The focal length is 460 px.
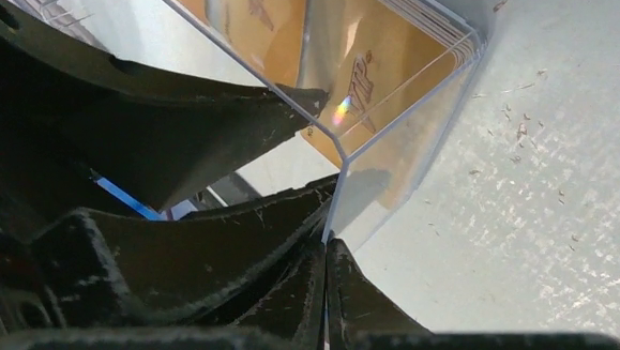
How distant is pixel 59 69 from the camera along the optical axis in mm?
99

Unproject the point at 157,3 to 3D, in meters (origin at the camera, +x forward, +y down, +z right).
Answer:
(0.282, -0.102, -0.091)

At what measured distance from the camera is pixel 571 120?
0.126 meters

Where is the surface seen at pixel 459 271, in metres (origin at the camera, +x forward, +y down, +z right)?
(0.208, 0.044, 0.069)

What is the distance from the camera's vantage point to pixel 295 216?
0.122 metres

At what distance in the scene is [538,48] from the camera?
0.122m

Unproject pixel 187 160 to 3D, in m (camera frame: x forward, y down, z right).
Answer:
(0.151, -0.005, -0.039)

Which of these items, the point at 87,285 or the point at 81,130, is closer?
the point at 87,285

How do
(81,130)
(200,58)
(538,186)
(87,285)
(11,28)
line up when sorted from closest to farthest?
(87,285) < (11,28) < (81,130) < (538,186) < (200,58)

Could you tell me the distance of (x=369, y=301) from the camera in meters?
0.090

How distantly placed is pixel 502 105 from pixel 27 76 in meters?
0.125

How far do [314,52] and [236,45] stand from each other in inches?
2.53

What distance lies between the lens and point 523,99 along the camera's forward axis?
0.133 m

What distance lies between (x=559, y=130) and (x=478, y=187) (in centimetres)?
4.3

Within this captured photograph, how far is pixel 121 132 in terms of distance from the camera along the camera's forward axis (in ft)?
0.405

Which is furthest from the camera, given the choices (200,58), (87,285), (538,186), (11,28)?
(200,58)

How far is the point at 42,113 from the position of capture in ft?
0.347

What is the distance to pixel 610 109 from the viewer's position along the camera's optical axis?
0.379 ft

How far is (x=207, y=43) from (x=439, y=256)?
0.553 feet

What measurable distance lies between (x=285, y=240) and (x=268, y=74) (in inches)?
4.95

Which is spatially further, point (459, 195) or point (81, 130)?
point (459, 195)

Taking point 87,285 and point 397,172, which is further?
point 397,172
